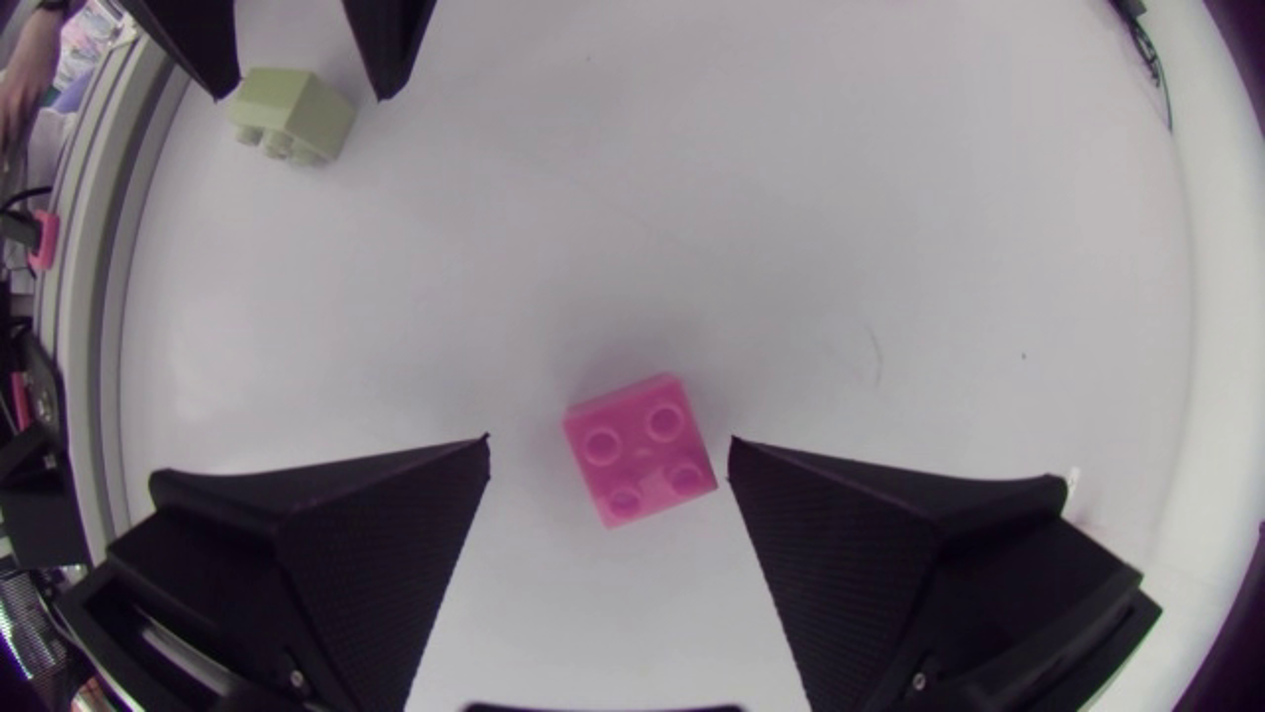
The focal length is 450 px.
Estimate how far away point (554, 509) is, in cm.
12.7
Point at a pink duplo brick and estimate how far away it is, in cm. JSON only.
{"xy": [641, 453], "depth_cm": 10.8}
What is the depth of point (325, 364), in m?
0.122
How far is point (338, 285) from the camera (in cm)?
12.2
